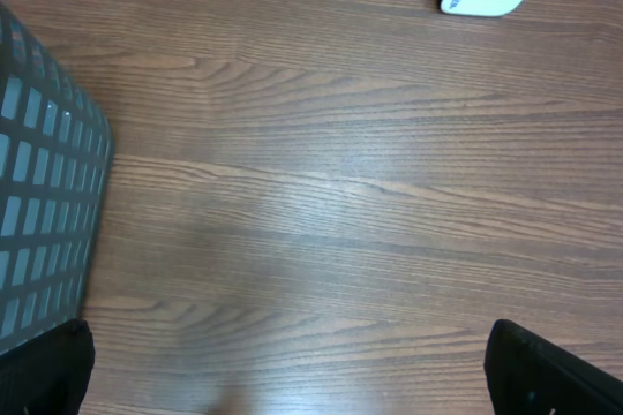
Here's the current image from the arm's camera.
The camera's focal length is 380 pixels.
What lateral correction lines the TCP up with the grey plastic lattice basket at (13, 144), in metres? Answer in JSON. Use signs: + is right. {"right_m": -0.167}
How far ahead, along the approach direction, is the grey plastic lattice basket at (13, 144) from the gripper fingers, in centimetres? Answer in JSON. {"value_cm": 15.3}
